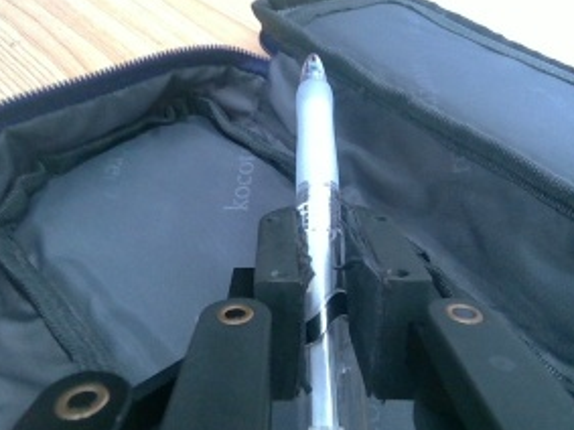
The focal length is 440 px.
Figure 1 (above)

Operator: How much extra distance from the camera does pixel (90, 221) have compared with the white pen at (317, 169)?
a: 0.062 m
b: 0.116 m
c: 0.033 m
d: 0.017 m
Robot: c
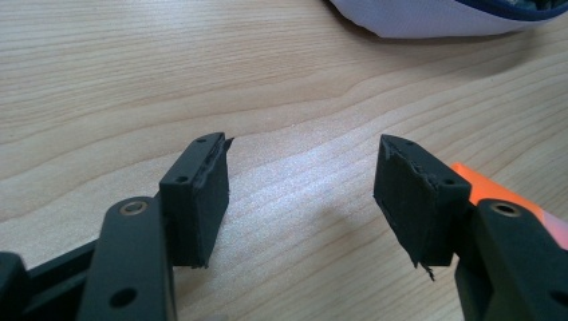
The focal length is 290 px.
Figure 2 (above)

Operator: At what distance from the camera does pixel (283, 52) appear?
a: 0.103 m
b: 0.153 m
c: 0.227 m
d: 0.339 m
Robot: b
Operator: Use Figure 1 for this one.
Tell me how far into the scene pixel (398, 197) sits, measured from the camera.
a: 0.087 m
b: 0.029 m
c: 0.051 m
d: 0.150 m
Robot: d
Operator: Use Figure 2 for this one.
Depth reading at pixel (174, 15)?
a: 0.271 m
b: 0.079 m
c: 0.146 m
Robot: c
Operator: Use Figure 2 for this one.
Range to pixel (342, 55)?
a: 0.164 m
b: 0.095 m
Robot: a
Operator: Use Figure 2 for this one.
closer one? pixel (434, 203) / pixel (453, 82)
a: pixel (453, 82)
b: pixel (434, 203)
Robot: b
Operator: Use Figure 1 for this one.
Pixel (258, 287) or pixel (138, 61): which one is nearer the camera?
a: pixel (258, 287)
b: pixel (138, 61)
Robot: a
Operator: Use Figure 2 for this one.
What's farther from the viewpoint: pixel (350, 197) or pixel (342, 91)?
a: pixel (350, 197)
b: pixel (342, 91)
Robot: b
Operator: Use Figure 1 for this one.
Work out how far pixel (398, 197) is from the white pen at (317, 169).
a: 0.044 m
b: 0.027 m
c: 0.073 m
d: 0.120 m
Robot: a
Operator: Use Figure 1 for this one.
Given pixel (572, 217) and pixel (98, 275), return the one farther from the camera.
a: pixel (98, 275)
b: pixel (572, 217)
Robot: a
